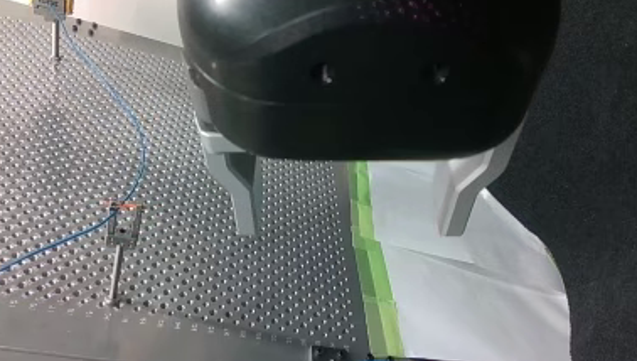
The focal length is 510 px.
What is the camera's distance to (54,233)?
0.644 metres

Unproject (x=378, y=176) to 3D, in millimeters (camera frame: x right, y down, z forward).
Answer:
(115, -8, 984)

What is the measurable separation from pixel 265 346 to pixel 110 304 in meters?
0.192

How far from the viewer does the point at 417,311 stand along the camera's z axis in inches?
29.84

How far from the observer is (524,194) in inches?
39.86

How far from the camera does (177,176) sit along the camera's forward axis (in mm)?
798

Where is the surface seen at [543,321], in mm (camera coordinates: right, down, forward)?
(369, 231, 840)

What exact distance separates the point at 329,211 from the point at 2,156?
0.488 metres

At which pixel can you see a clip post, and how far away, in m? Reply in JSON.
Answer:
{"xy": [120, 240], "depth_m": 0.531}

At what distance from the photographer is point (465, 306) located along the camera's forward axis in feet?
2.629

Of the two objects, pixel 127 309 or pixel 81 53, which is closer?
pixel 127 309

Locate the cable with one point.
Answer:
(144, 154)

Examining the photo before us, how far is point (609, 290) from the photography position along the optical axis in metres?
0.827

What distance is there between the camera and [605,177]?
85.6cm

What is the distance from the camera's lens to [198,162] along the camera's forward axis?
0.835 m

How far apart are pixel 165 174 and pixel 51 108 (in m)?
0.216

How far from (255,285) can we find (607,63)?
0.682 meters

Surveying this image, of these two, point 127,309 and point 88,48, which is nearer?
point 127,309

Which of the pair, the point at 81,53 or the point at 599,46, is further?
the point at 81,53
